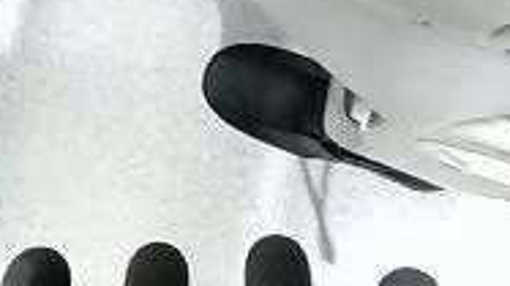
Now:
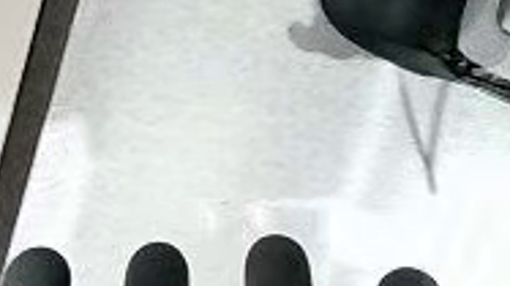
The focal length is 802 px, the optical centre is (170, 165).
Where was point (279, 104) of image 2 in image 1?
[172, 196]
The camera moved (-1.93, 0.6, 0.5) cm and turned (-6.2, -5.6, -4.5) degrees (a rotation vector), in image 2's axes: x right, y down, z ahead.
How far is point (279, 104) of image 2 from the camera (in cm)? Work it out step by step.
Same point in image 1: (172, 196)
Lens distortion: small
With the camera's turn undone = (172, 196) rotated by (6.2, 5.6, 4.5) degrees = (252, 112)
Parallax in x = 252 - 279 = -27 px
Pixels from centre = 252 - 170 = 82 px
Depth = (focal length * move right - pixels from centre * move ahead) / parallax = (802 * (-1.93) - 82 * 0.5) / (-27) = (-1547.86 - 41) / (-27) = -1588.86 / (-27) = 58.8 cm
